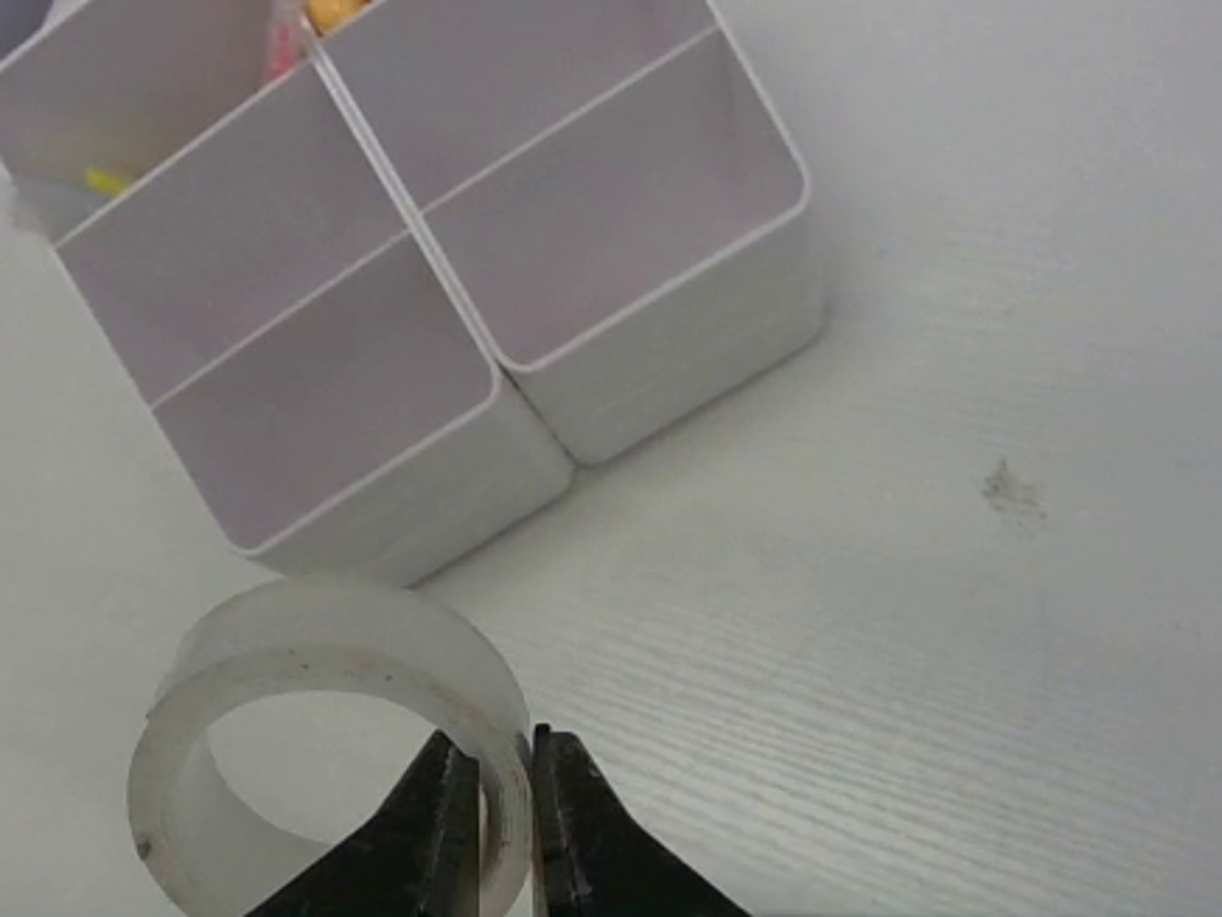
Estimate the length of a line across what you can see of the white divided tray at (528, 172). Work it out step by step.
Real size ≈ 19.2 cm
Edge pixels: (124, 363), (706, 5)
Size in the image = √((706 − 124)² + (363 − 5)²) = 683 px
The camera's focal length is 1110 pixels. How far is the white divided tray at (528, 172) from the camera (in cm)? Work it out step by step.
Distance from the camera = focal length × real size / size in the image = 1110 × 19.2 / 683 = 31.2 cm
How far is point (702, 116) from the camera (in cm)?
30.8
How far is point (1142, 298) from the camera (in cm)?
31.5
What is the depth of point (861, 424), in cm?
33.5
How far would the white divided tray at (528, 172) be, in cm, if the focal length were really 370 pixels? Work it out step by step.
Distance from the camera = focal length × real size / size in the image = 370 × 19.2 / 683 = 10.4 cm
